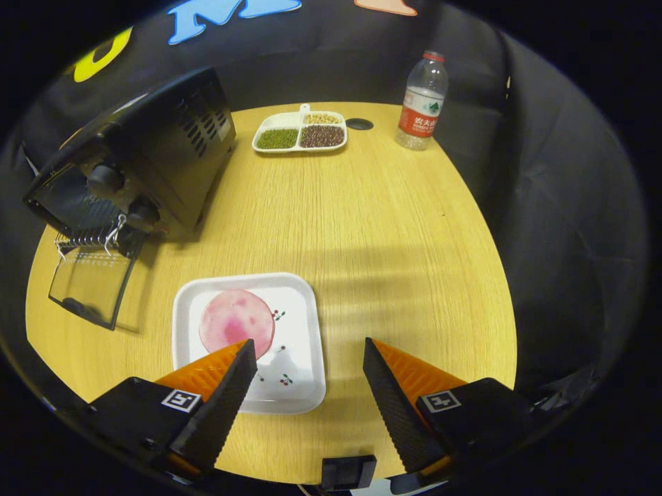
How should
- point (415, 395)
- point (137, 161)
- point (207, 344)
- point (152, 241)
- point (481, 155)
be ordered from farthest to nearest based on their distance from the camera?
point (481, 155), point (152, 241), point (207, 344), point (137, 161), point (415, 395)

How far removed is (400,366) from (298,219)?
0.21 metres

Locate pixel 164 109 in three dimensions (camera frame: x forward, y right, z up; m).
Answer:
(0.127, -0.158, 0.158)

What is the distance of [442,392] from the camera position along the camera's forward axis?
65mm

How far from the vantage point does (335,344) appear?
0.18 m

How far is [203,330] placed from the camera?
18.2 cm

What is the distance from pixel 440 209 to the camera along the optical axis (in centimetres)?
27.2

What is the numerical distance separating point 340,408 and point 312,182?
30.4 cm

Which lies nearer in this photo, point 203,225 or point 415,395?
point 415,395

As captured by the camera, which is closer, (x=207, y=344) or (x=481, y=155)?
(x=207, y=344)

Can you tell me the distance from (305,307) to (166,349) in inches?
6.57

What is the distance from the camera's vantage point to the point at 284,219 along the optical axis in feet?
0.86

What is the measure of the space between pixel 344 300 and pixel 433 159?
313 mm

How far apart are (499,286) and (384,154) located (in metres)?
0.28

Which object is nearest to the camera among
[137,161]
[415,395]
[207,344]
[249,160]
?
[415,395]

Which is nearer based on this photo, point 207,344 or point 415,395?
point 415,395

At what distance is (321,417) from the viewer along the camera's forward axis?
14.0 cm

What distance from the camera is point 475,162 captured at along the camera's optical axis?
1.781 ft

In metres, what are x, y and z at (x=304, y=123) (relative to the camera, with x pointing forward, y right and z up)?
(0.360, -0.046, 0.270)

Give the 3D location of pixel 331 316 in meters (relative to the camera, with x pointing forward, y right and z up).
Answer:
(0.197, 0.001, -0.072)

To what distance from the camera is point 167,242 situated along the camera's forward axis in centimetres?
24.7

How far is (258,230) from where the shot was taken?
10.01 inches

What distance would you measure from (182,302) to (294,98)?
23.02 inches
